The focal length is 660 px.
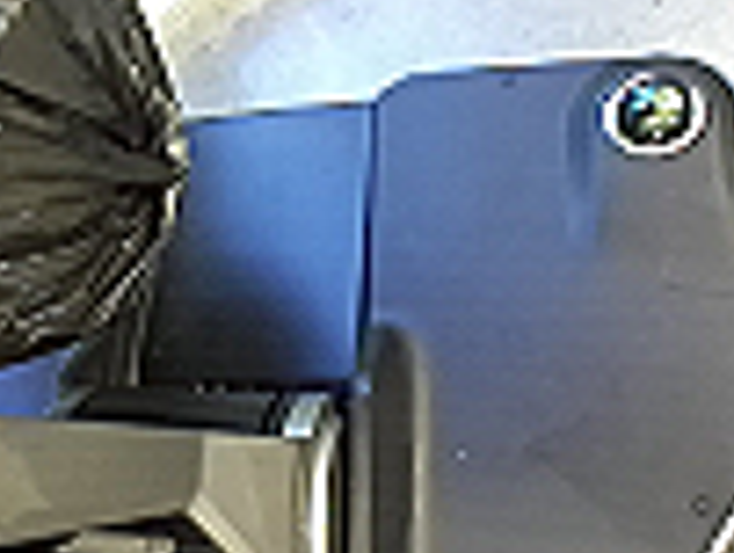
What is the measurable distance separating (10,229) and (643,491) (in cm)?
34.2

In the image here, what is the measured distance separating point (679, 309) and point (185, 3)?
2.472ft

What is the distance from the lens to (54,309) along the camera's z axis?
28.8 cm

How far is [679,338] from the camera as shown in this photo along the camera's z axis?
39.1 cm

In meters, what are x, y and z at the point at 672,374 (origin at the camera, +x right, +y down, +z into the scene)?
(0.167, 0.055, 0.384)

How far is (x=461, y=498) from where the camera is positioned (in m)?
0.38

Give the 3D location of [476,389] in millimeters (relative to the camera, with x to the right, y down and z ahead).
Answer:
(63, 67, 398)

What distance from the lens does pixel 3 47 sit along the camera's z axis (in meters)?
0.24

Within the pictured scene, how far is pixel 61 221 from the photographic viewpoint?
0.27 m

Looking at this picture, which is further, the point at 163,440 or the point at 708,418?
the point at 708,418

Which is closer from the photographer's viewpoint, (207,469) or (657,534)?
(207,469)

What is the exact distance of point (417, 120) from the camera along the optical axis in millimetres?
467

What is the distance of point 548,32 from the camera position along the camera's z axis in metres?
0.76

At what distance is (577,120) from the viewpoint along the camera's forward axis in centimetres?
43.5

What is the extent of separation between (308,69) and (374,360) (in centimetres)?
52.2

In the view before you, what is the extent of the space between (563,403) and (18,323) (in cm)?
29.3

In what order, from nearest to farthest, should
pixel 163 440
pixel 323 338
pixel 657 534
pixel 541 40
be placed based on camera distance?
pixel 163 440
pixel 657 534
pixel 323 338
pixel 541 40

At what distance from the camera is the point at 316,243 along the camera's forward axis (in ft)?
1.60

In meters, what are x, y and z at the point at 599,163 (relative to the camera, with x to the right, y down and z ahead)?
(0.139, -0.068, 0.421)

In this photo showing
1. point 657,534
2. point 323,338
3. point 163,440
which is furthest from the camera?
point 323,338

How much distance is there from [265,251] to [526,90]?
0.21 metres

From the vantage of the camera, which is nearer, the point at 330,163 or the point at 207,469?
the point at 207,469

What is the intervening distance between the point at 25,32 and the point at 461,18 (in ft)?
2.04
